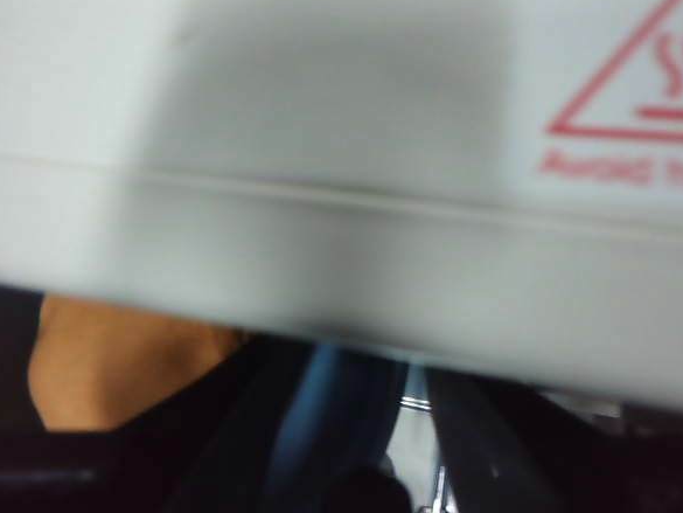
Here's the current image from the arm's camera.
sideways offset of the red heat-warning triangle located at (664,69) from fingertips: Right: 1.6 inches
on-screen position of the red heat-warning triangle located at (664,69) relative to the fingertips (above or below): Above
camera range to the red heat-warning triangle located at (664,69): 2.8 inches
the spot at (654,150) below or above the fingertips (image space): Above
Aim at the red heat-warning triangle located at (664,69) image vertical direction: Up
